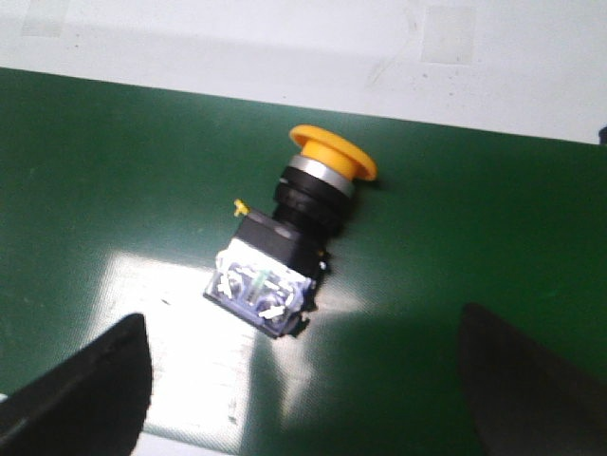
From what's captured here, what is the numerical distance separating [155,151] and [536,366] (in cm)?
18.3

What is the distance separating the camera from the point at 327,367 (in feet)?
0.62

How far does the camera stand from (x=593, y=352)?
0.18m

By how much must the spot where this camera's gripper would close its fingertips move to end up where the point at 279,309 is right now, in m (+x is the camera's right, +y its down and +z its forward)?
(-0.011, 0.002, 0.057)

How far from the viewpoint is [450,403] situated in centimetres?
17.9

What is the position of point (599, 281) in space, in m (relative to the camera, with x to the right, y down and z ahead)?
(0.116, 0.025, 0.183)

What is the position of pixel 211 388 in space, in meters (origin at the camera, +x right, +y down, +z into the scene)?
(-0.036, 0.070, 0.191)

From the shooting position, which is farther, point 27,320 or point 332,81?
point 332,81

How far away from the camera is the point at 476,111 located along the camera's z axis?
27.2cm

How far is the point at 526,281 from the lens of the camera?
0.611ft

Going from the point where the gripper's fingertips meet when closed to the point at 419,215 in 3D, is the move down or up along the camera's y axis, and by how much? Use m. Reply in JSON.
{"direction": "up", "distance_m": 0.033}

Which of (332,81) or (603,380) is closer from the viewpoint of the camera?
(603,380)

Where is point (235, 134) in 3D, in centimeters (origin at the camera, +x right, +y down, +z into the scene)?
(-3.0, -3.8, 21.6)

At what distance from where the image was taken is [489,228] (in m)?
0.19

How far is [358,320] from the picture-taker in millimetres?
190

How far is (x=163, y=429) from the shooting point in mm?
190

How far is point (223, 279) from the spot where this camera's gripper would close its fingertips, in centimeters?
6.9

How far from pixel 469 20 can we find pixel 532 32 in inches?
1.49

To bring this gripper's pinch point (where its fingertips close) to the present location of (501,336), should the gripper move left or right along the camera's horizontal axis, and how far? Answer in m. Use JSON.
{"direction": "right", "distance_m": 0.037}

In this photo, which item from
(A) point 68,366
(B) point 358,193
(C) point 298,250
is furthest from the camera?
(B) point 358,193

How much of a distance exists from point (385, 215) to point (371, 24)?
0.16m

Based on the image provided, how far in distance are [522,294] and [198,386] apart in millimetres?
135

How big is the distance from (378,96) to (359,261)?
12.7 centimetres

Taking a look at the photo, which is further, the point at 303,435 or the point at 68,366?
the point at 303,435

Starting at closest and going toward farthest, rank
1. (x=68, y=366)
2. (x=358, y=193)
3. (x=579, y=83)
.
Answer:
(x=68, y=366)
(x=358, y=193)
(x=579, y=83)

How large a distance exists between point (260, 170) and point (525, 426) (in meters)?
0.15

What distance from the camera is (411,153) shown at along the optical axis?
20.4 cm
